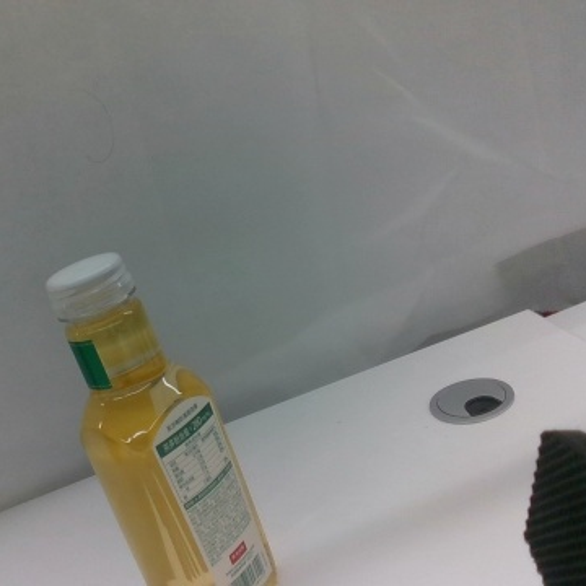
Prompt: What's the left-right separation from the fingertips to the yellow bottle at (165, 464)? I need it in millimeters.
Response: left by 24mm

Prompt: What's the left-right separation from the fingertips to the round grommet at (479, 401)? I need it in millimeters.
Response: right by 181mm

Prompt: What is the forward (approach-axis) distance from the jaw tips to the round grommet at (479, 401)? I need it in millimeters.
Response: 351mm

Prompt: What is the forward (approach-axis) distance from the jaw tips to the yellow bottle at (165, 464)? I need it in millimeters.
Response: 198mm

